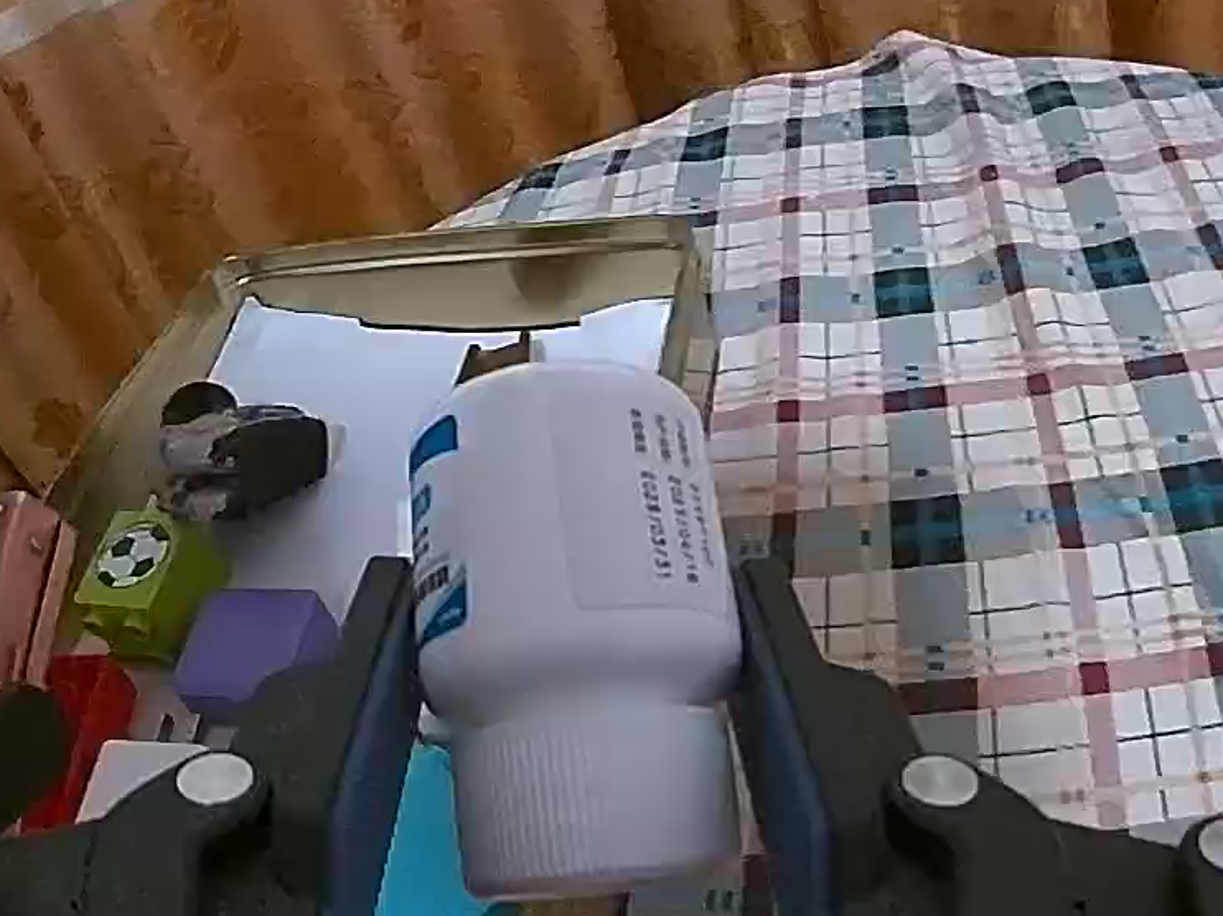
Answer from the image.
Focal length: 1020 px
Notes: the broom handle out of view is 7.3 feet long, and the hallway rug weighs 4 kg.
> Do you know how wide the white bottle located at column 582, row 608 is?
Looks like 0.033 metres.
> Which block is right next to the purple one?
The green block
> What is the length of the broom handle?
The broom handle is 7.3 feet long.
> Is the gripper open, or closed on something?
Closed on something
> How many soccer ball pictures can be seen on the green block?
There is one soccer ball picture.
